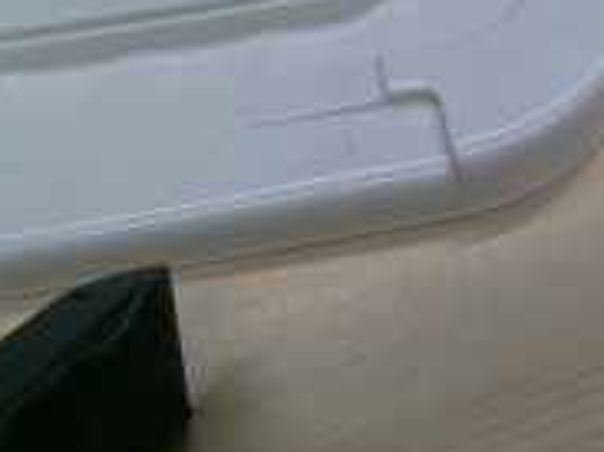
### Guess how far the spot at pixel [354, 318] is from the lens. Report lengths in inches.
4.2 inches

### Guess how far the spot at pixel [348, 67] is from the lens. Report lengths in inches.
4.5 inches

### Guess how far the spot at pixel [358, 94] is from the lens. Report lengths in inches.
4.4 inches

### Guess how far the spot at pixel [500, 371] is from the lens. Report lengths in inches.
3.9 inches

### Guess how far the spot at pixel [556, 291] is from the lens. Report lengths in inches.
4.0 inches

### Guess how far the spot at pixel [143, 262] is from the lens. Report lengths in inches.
4.5 inches

